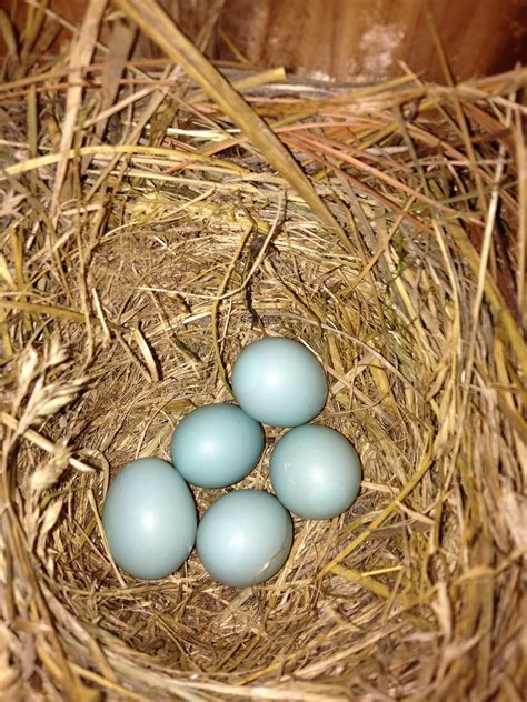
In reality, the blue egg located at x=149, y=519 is 1.6 cm wide.
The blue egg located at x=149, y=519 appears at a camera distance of 16.0 cm.
